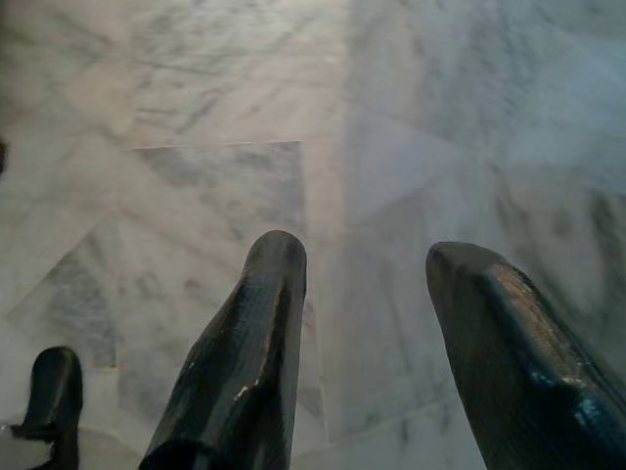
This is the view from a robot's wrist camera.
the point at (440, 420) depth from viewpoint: 61.1 cm
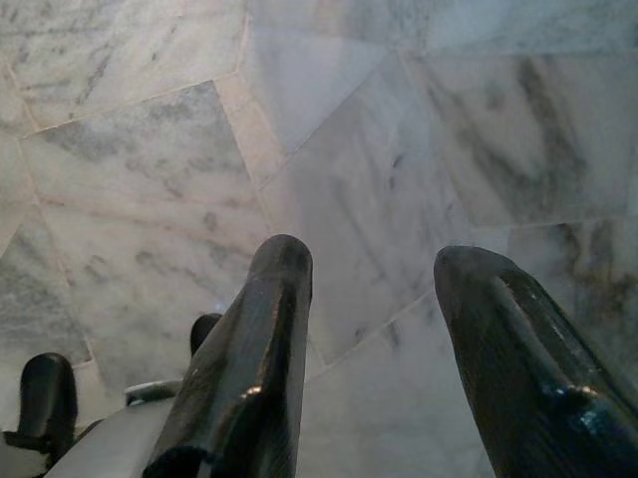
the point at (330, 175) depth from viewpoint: 64.1 cm
